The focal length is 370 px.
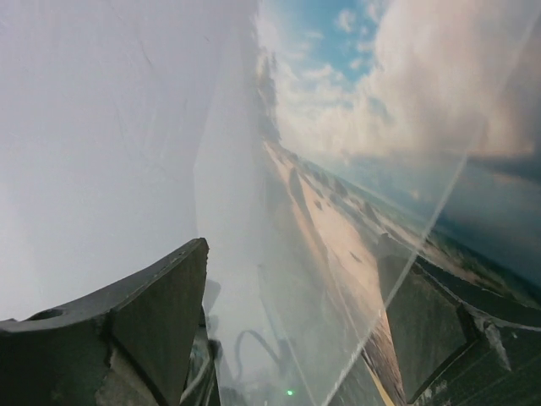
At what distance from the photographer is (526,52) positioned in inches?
3.47

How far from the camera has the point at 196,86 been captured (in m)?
0.625

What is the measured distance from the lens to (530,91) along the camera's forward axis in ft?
0.291

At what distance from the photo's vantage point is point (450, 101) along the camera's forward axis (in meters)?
0.119

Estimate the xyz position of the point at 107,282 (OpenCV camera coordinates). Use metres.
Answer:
(-0.302, 0.148, 0.701)

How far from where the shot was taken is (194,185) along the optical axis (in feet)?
2.222

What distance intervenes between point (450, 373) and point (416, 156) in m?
0.089

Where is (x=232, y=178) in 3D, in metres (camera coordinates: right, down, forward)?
(-0.068, -0.046, 0.686)

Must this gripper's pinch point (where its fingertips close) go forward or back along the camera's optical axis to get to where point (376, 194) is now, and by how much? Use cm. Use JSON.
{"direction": "forward", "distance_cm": 3.3}

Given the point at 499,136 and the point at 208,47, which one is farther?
the point at 208,47

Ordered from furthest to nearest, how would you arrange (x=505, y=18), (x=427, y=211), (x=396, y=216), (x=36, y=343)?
1. (x=396, y=216)
2. (x=427, y=211)
3. (x=505, y=18)
4. (x=36, y=343)

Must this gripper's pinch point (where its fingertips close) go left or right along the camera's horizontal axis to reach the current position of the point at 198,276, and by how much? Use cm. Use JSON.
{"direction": "left", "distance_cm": 3.5}

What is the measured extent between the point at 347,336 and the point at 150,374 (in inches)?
7.69

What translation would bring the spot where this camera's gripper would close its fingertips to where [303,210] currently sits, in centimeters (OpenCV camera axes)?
(2.1, -1.1, 17.6)

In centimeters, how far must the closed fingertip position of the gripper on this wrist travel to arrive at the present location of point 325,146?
11.6

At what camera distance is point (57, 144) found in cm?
61.3

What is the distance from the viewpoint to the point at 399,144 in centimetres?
15.4

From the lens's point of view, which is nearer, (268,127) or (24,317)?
(268,127)

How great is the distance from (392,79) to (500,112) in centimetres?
6.0

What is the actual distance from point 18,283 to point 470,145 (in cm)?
76.9

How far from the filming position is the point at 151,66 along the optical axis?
603 millimetres

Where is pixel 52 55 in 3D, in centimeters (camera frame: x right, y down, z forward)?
(-32.8, -22.3, 57.3)

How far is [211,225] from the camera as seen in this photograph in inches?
27.87

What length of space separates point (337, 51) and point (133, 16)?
492 mm

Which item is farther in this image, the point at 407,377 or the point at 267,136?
the point at 267,136

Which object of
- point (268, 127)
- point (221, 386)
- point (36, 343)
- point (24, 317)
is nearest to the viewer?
point (36, 343)

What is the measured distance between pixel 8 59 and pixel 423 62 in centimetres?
64.0
